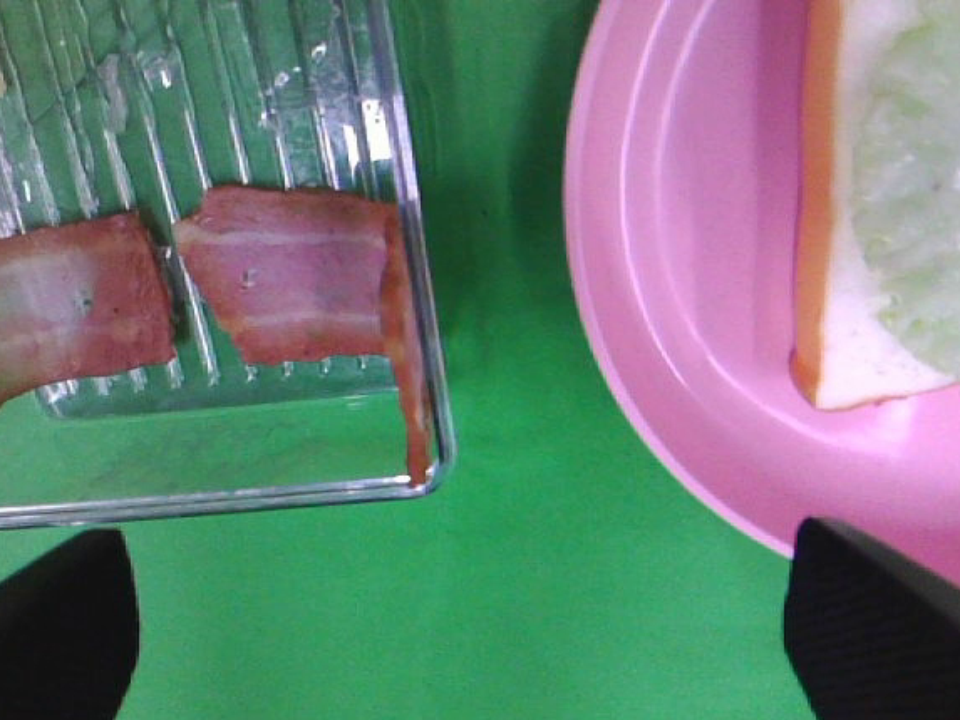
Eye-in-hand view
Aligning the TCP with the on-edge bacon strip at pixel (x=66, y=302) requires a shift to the left.
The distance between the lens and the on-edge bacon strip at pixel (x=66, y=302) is 23.0 cm.
